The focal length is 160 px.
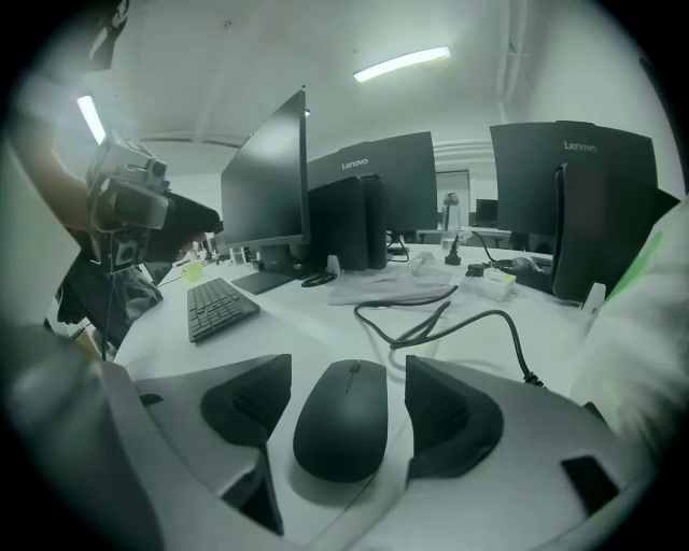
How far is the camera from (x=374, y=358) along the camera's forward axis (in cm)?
17.1

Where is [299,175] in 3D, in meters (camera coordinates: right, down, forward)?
(-0.082, -0.181, 0.259)

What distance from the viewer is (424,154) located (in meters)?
0.41

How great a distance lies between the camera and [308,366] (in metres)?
0.17

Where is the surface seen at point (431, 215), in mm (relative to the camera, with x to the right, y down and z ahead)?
(273, -195, 467)

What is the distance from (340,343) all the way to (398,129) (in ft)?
11.91

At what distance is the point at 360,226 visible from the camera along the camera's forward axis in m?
0.39

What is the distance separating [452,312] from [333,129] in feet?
14.43

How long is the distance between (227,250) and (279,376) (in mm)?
1510

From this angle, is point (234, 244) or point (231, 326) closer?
point (231, 326)

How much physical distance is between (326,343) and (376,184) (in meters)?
0.36

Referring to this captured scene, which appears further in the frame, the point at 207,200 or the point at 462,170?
the point at 207,200

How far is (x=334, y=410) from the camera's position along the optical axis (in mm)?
94

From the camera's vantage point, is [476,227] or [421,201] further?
[476,227]

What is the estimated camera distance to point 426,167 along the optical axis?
42.1 cm

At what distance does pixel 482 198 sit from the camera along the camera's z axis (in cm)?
222.0

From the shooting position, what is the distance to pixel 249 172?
36.3 cm
